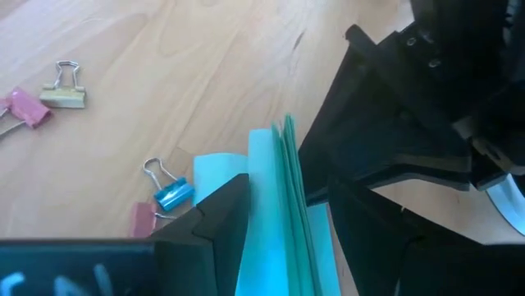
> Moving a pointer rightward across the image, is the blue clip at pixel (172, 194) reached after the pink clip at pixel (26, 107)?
yes
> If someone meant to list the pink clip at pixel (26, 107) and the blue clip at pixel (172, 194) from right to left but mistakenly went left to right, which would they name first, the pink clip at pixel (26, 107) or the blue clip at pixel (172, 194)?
the pink clip
